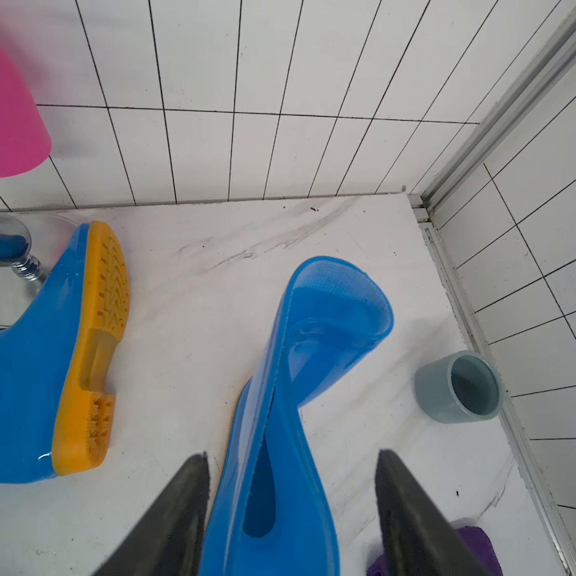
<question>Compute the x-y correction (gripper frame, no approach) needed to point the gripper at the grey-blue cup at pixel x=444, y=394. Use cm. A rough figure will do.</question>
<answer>The alignment correction needed for the grey-blue cup at pixel x=444, y=394 in the gripper frame is 18 cm right and 19 cm down.</answer>
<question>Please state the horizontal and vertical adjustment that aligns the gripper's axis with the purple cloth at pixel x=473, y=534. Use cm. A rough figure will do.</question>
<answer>Aligning the claw with the purple cloth at pixel x=473, y=534 in the end effector's frame takes 21 cm right and 32 cm down.</answer>
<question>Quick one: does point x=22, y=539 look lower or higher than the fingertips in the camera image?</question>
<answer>In the camera image, point x=22, y=539 appears lower than the fingertips.</answer>
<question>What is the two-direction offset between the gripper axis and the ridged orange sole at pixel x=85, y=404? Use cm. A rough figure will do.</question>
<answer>It's 19 cm left and 13 cm down in the gripper's frame.</answer>
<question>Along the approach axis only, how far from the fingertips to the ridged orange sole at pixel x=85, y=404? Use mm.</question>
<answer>Roughly 154 mm.</answer>
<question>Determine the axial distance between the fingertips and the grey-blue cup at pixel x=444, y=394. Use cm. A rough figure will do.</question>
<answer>It's 23 cm.</answer>
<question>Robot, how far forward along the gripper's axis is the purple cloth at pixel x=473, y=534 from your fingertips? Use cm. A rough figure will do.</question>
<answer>15 cm more.</answer>
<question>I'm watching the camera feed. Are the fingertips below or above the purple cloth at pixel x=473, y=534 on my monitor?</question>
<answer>In the photo, the fingertips are above the purple cloth at pixel x=473, y=534.</answer>
